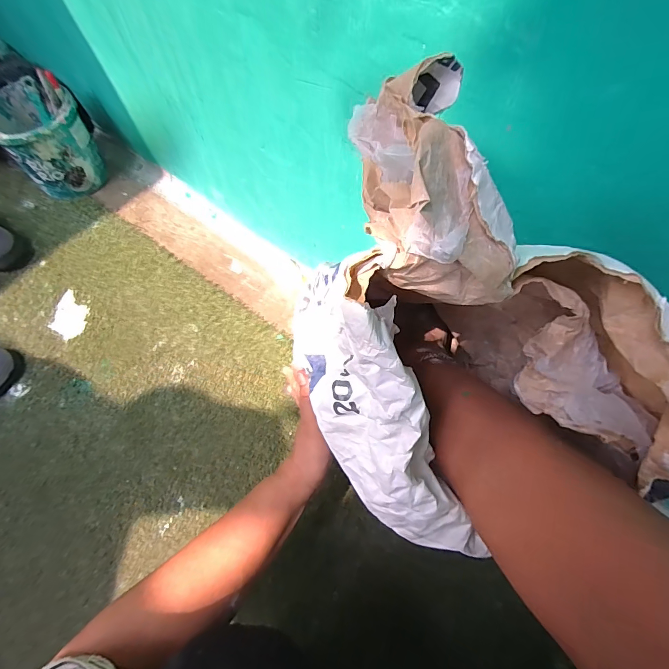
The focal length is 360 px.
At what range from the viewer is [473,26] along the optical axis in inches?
9.42

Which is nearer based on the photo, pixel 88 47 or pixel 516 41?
pixel 516 41

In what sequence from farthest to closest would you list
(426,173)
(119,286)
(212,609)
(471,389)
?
(119,286) → (212,609) → (471,389) → (426,173)

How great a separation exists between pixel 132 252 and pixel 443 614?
0.787 m

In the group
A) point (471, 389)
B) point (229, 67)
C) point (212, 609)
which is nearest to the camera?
point (471, 389)

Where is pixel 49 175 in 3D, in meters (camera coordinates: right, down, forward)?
(-0.583, -0.324, 0.700)

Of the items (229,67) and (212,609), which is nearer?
(212,609)

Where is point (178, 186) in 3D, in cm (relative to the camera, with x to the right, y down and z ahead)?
(-35.3, -33.3, 78.9)

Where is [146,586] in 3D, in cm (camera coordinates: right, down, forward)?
(-16.0, 21.3, 30.4)

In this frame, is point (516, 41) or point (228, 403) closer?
point (516, 41)

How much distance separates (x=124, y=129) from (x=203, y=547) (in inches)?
33.99

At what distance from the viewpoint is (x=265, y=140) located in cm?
47.1

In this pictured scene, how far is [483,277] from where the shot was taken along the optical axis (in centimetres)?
14.7

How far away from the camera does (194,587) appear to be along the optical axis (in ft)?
0.999

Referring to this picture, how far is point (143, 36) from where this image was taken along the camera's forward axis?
469mm

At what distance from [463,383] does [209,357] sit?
473 millimetres

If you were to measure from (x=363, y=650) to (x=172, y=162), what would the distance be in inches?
35.08

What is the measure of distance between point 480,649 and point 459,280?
488 millimetres

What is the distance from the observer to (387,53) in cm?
28.5

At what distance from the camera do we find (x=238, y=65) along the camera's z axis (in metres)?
0.398

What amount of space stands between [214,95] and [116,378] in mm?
471

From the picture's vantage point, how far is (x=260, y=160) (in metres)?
0.510

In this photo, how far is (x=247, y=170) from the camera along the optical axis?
1.797 feet
